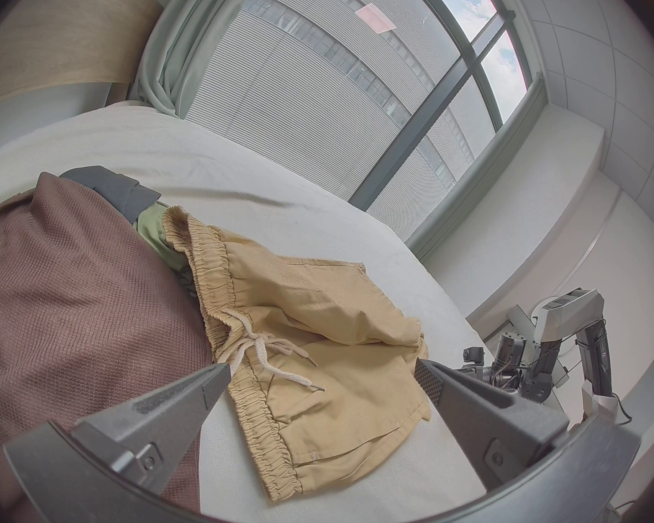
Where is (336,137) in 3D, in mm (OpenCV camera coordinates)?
(71, -814, 1174)

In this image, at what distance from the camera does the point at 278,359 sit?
191 millimetres

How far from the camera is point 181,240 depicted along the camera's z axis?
0.163 meters

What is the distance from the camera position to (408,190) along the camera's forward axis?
1534mm

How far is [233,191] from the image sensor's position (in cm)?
43.1

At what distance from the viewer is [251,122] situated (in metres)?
0.921

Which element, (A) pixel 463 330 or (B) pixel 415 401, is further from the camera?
(A) pixel 463 330

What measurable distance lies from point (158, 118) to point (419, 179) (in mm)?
1738

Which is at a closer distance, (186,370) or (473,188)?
(186,370)

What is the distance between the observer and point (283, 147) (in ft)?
3.589

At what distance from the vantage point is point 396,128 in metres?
1.263

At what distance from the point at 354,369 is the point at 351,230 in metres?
0.636

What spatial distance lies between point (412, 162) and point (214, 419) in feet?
5.600

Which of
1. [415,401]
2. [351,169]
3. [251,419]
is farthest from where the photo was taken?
[351,169]

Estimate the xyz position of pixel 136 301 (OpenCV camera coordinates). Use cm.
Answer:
(-15.1, 3.1, 11.5)

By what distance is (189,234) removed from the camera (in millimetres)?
155

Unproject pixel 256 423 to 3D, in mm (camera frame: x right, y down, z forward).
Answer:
(-60, 140, 134)

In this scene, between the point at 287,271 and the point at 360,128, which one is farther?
the point at 360,128

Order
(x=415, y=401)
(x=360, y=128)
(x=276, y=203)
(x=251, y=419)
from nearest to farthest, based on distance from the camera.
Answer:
(x=251, y=419), (x=415, y=401), (x=276, y=203), (x=360, y=128)

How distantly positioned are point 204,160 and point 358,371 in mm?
627

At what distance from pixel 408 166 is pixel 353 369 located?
5.097 feet

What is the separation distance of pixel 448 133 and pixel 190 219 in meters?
1.869

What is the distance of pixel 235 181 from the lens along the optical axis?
19.12 inches
